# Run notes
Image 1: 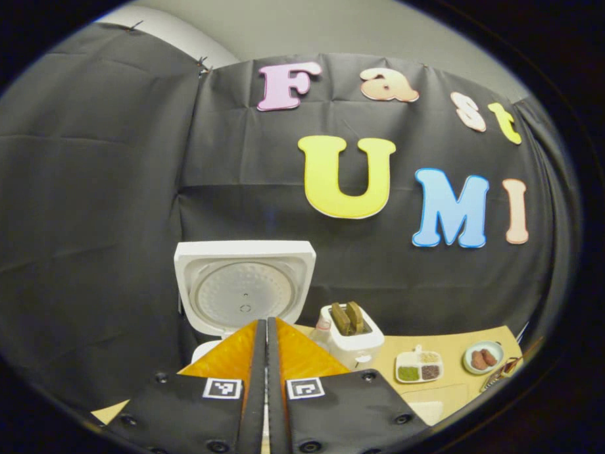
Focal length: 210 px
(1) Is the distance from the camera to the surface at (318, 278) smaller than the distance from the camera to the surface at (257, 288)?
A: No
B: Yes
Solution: A: No
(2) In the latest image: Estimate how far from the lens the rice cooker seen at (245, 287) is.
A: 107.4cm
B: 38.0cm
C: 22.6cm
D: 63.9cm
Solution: B: 38.0cm
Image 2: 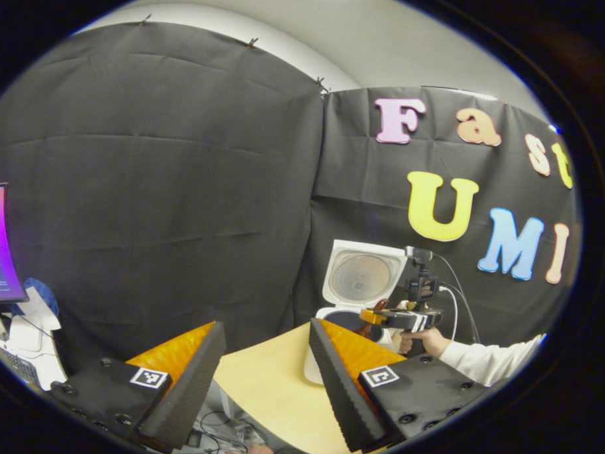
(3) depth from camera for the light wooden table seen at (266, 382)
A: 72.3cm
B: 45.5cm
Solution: B: 45.5cm
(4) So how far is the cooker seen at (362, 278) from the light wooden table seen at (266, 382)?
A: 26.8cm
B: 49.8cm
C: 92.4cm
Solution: B: 49.8cm
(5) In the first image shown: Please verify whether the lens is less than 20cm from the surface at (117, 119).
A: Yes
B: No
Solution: B: No
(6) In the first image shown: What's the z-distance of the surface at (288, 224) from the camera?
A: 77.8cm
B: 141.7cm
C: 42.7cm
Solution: A: 77.8cm
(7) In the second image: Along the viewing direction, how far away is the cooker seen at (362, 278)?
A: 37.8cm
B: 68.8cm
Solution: B: 68.8cm
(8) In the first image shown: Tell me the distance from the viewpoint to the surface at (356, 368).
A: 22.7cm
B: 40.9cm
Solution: B: 40.9cm
